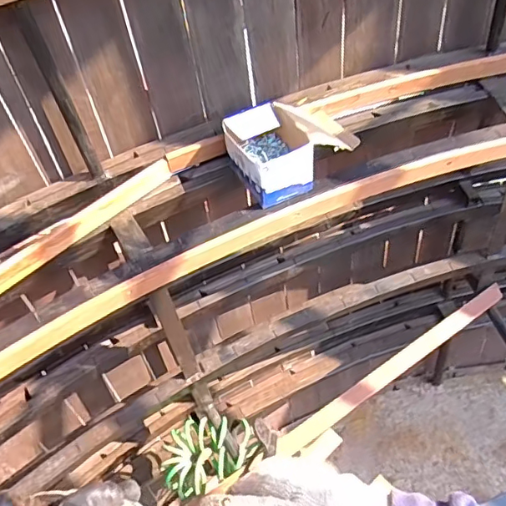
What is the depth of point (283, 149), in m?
0.750
